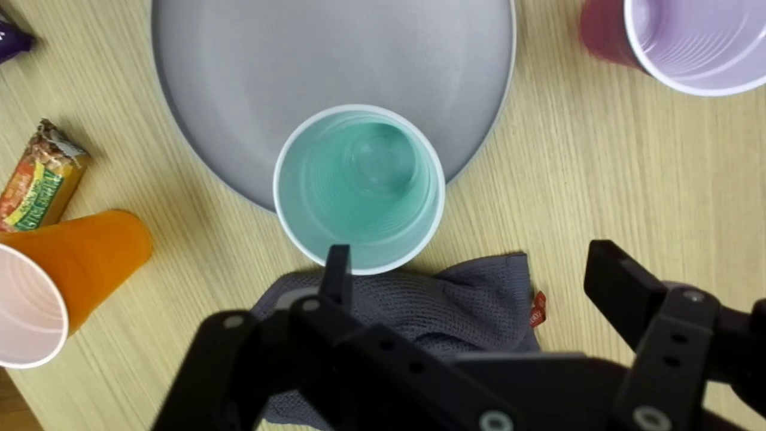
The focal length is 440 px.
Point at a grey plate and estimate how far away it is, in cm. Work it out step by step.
Location: (264, 60)
Endpoints: (168, 105), (501, 105)
Span in the image = 501 - 168 = 333 px
Physical span: about 25.4 cm
Distance = focal length * physical span / span in the image = 440 * 25.4 / 333 = 33.6 cm
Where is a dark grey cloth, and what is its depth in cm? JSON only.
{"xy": [458, 312], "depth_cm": 34.6}
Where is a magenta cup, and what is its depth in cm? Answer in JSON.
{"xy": [692, 41], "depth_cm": 27.4}
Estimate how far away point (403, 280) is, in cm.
35.5
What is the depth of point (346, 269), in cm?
13.9
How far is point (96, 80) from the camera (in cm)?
35.2
